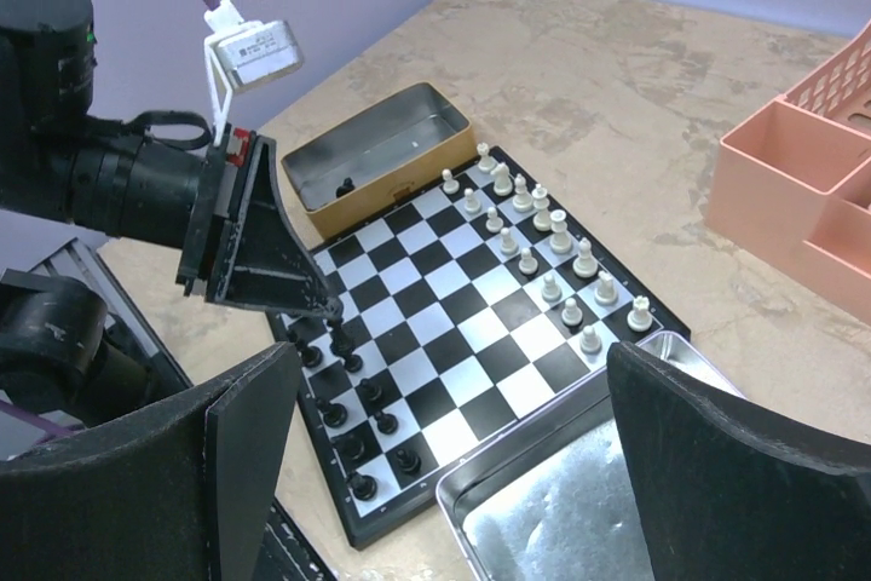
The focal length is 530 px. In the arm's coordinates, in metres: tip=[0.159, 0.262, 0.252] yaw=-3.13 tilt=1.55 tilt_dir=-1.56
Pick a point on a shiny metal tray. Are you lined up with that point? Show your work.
Shiny metal tray: pixel (538, 505)
Spot straight below the gripper: (547, 546)
Error right in the picture ≈ -0.004 m
Error up in the picture ≈ 0.025 m
Picture right, in the arm's axes = (cos(yaw), sin(yaw)) = (cos(-3.13), sin(-3.13)) = (-1.000, -0.012)
Picture up, in the arm's axes = (-sin(yaw), cos(yaw)) = (0.012, -1.000)
Move = error right × picture right + error up × picture up = -0.004 × (-1.000, -0.012) + 0.025 × (0.012, -1.000) = (0.004, -0.025) m
Goal = tip + move = (0.159, 0.262) + (0.004, -0.025) = (0.163, 0.237) m
Length of the move = √(0.004² + (-0.025)²) = 0.025 m
Lined up (within 0.02 m)? 0.025 ≥ 0.02, so no
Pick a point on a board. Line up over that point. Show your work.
Board: pixel (471, 354)
Spot straight below the gripper: (547, 546)
Error right in the picture ≈ -0.043 m
Error up in the picture ≈ 0.139 m
Picture right, in the arm's axes = (cos(yaw), sin(yaw)) = (cos(-3.13), sin(-3.13)) = (-1.000, -0.012)
Picture up, in the arm's axes = (-sin(yaw), cos(yaw)) = (0.012, -1.000)
Move = error right × picture right + error up × picture up = -0.043 × (-1.000, -0.012) + 0.139 × (0.012, -1.000) = (0.045, -0.138) m
Goal = tip + move = (0.159, 0.262) + (0.045, -0.138) = (0.204, 0.124) m
Length of the move = √(0.045² + (-0.138)²) = 0.145 m
Lined up to begin with (within 0.02 m)? 0.145 ≥ 0.02, so no
